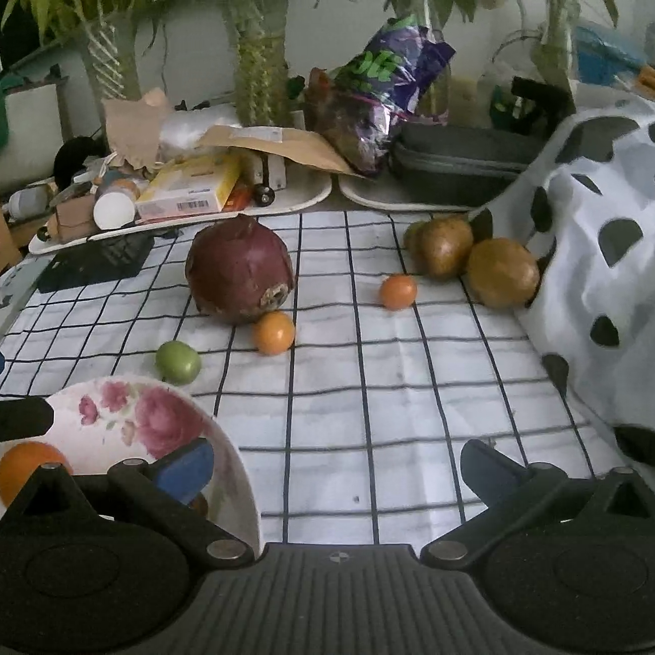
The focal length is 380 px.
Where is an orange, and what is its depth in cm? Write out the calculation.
Pixel: (274, 330)
Opposite edges: (254, 343), (292, 324)
Size in the image = sqrt((292 - 254)^2 + (343 - 324)^2) = 42 px
Real size: about 2.9 cm
Depth = focal length * real size / size in the image = 380 * 2.9 / 42 = 26.2 cm
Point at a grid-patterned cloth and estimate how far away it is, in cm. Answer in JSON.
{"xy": [349, 428], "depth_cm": 22.1}
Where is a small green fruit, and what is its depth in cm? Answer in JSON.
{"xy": [176, 360], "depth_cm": 23.5}
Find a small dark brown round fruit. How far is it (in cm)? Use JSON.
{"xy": [501, 271], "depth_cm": 25.9}
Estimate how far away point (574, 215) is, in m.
0.245
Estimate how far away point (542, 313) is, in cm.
25.0
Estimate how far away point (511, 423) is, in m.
0.218
